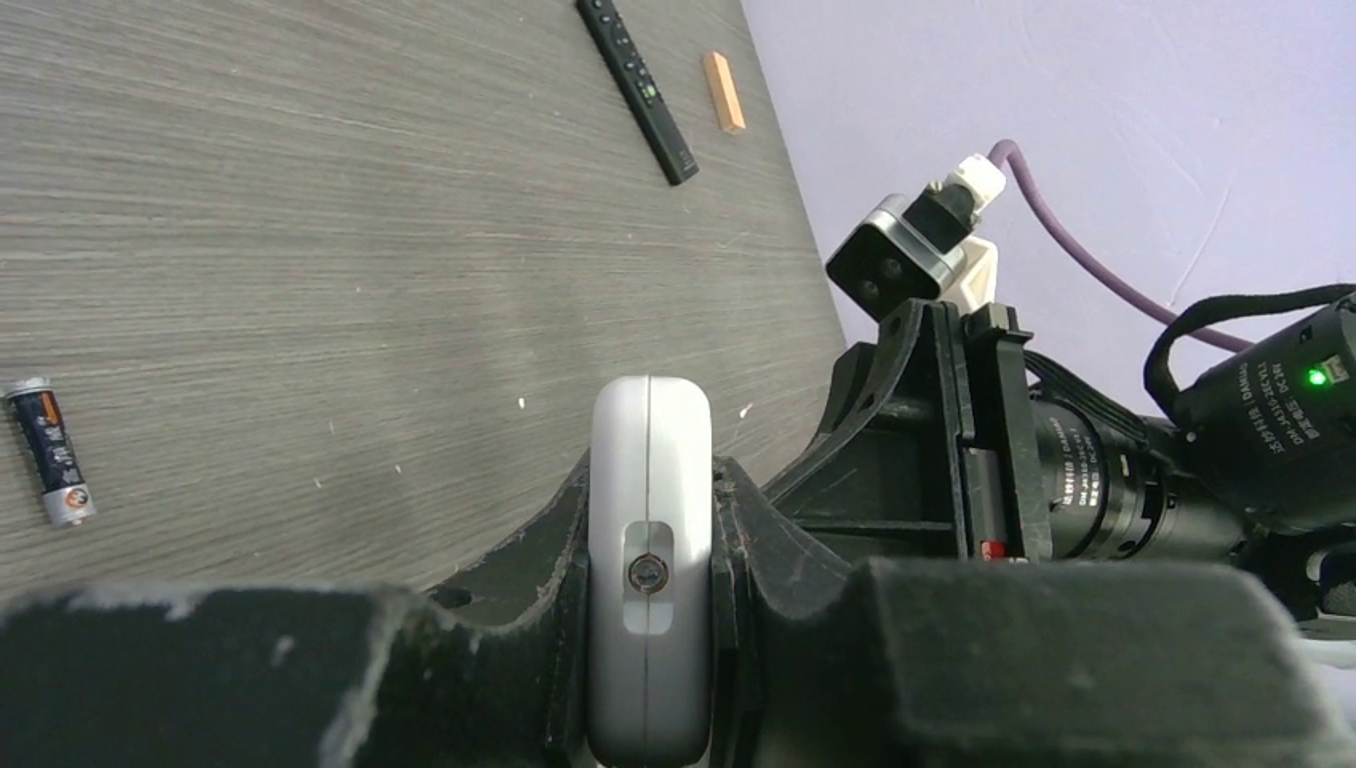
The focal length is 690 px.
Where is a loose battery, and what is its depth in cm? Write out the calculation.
Location: (48, 453)
Opposite edges: (25, 379), (75, 524)
Size in the image = √((75 − 25)² + (524 − 379)²) = 153 px
True size ≈ 4.3 cm
Distance = focal length × true size ÷ size in the image = 690 × 4.3 ÷ 153 = 19.4 cm
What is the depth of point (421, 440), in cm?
29.8
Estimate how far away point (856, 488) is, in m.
0.211
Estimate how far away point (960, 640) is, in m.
0.033
